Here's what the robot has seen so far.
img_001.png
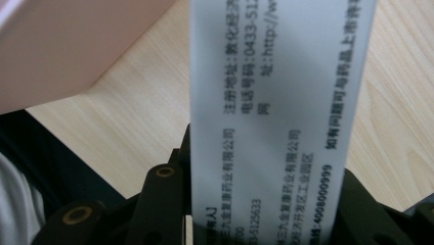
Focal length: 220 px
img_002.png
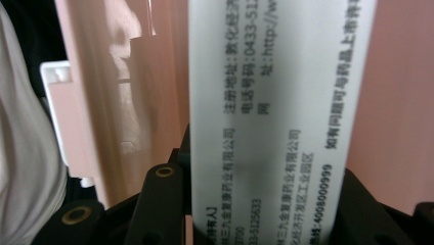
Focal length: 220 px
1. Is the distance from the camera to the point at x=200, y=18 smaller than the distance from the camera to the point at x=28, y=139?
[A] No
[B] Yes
B
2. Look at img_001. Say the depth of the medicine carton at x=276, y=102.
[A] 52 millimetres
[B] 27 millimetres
A
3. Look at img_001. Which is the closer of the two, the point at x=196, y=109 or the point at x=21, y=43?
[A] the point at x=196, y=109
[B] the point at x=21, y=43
A
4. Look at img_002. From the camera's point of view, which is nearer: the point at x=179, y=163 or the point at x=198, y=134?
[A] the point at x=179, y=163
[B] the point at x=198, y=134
B
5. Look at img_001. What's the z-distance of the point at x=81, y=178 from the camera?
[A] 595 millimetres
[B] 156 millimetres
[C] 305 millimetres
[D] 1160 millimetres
C
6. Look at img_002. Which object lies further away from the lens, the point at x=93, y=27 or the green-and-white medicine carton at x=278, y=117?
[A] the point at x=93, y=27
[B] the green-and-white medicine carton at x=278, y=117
A
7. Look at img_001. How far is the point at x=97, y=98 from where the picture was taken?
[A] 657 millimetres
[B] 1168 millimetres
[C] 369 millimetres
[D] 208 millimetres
D
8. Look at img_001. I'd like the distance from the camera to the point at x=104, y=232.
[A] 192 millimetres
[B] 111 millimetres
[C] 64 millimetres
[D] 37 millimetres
C
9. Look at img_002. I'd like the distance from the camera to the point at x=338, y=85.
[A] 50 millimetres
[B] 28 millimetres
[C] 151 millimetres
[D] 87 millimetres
A
